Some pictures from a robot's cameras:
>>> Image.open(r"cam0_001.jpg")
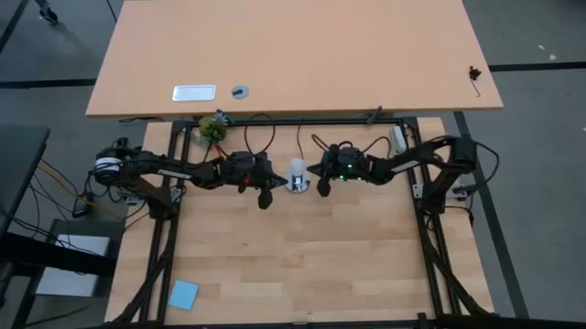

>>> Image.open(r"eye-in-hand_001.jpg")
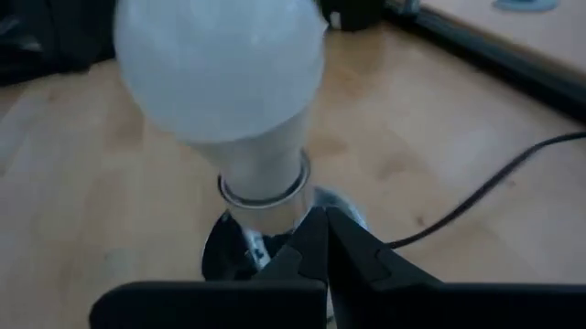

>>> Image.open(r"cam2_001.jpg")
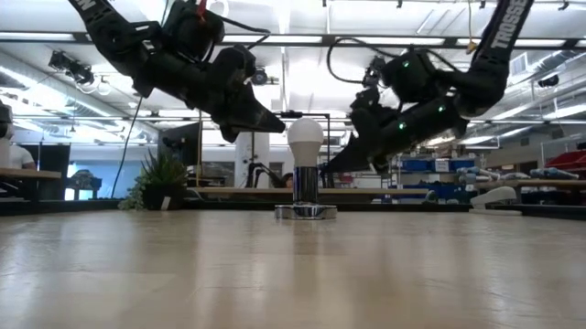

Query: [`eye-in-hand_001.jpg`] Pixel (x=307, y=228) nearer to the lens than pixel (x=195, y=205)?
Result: yes
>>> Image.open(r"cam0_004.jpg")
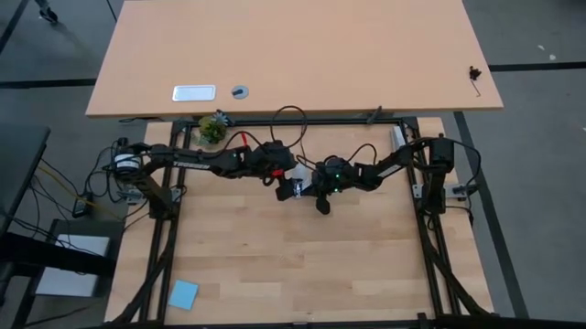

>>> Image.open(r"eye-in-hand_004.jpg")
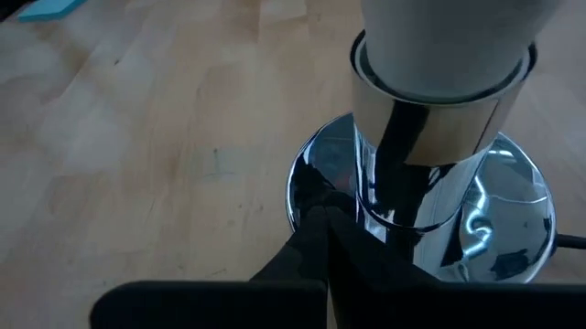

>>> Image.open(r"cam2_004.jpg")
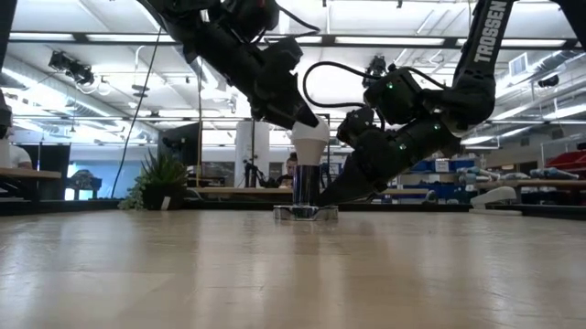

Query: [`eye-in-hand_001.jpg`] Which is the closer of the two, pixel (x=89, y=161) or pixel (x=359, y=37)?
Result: pixel (x=89, y=161)
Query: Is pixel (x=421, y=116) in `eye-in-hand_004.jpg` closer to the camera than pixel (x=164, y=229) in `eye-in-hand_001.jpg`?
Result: yes
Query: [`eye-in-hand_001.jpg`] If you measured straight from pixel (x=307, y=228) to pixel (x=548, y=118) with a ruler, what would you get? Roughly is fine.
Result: 26 centimetres
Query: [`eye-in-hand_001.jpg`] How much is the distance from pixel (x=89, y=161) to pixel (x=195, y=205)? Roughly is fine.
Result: 14 centimetres
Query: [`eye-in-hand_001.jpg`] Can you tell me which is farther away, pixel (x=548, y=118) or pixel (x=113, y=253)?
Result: pixel (x=548, y=118)
